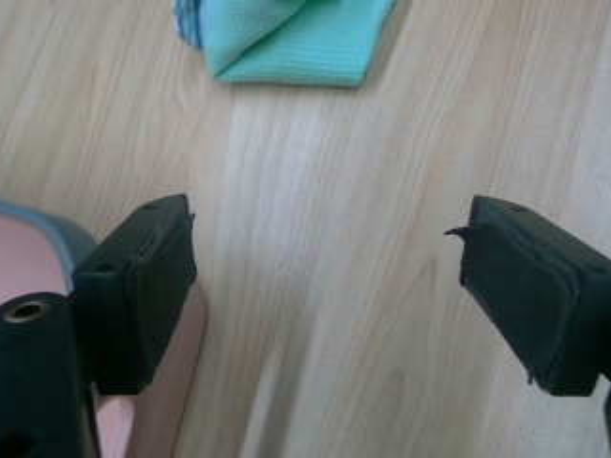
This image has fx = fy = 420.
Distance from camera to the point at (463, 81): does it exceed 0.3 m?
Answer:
no
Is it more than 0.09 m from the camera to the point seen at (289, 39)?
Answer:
yes
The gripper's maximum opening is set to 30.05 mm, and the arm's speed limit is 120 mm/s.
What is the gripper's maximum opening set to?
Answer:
The gripper's maximum opening is set to 30.05 mm.
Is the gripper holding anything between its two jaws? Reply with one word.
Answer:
No
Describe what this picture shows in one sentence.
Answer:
Two black gripper jaws are open above a light wood-grain surface, with a folded teal cloth at the top and part of a pink container with a grey rim at the left.
